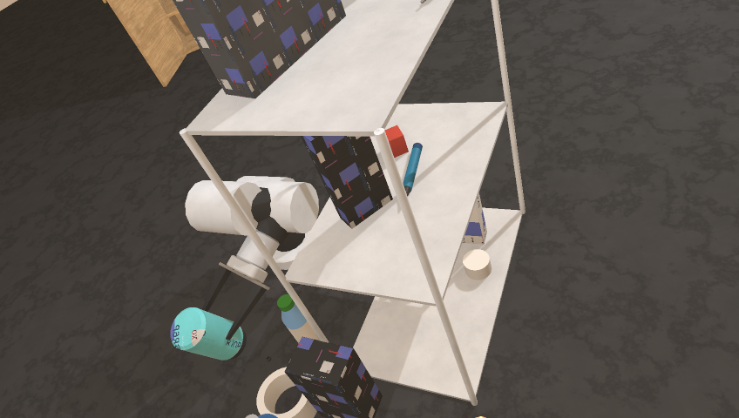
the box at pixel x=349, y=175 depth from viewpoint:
77.3 centimeters.
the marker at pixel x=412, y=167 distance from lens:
86.5 centimeters.
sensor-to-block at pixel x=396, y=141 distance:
90.3 centimeters.
